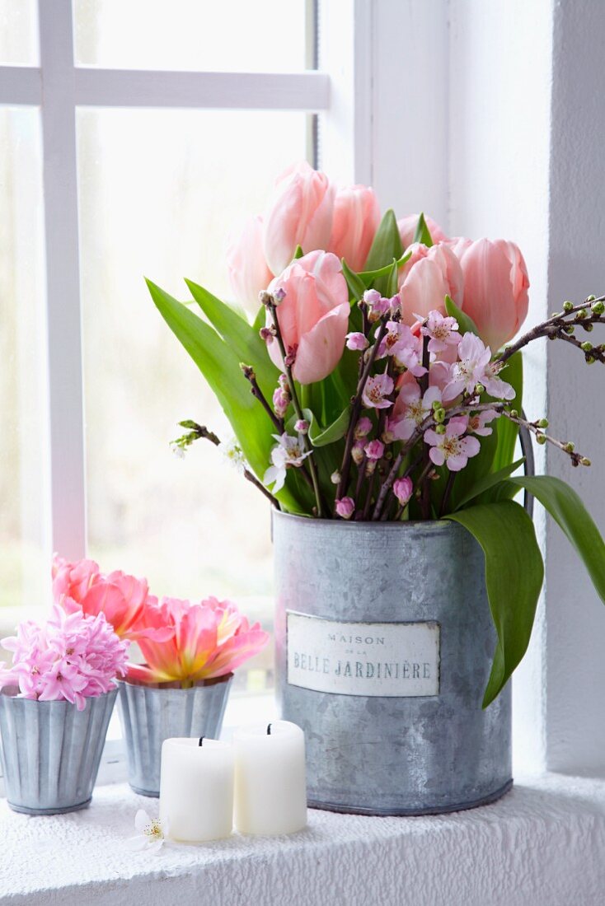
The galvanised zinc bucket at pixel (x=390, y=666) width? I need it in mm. That'd be about 154 mm.
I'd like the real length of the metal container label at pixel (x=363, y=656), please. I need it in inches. Approximately 4.1 in.
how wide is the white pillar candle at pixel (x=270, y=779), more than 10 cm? no
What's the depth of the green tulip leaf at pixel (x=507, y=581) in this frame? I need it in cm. That's 105.2 cm.
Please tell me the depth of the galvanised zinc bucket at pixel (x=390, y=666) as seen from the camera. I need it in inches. Approximately 43.1 in.
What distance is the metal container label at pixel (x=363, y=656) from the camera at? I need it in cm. I'd estimate 109.4 cm.
